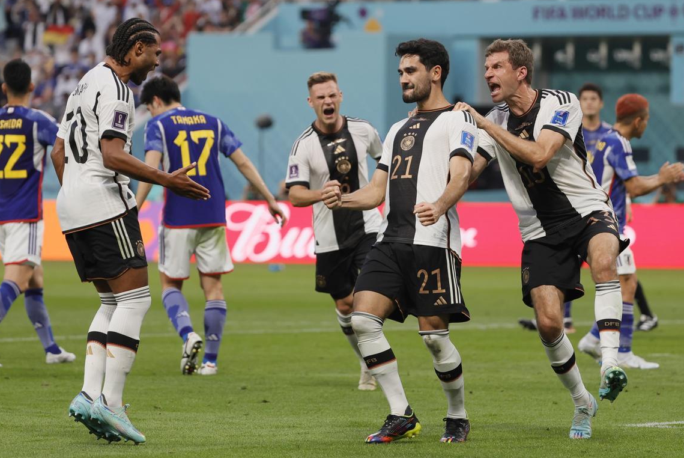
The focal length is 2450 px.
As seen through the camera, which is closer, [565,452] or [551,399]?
[565,452]

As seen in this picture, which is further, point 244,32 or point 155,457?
point 244,32

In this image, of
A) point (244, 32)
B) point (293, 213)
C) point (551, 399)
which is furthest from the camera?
point (244, 32)

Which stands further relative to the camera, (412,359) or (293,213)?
(293,213)

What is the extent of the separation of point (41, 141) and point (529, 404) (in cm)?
643

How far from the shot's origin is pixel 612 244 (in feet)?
46.8

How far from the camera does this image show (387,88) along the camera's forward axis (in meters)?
70.1

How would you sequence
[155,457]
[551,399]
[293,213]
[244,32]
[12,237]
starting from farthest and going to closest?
1. [244,32]
2. [293,213]
3. [12,237]
4. [551,399]
5. [155,457]

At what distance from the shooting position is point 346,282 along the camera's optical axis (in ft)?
62.6

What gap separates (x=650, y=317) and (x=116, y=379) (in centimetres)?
1582

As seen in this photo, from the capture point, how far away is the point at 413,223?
14.1m

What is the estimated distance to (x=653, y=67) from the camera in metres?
75.0

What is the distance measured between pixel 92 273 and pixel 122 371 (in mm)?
600

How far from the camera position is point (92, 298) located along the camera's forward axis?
36535mm

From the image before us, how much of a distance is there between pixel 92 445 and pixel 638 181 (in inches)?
342

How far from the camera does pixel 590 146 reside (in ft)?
84.3

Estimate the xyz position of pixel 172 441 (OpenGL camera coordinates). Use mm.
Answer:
(-956, -1195, -13767)

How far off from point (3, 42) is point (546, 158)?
214ft

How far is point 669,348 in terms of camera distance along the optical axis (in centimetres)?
2500

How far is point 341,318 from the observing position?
1945 centimetres

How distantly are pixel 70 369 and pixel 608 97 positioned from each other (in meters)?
57.4

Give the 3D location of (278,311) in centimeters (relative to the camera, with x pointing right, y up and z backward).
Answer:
(-86, -111, -3316)

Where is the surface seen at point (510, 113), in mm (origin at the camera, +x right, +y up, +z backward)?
(1019, 697, -14819)
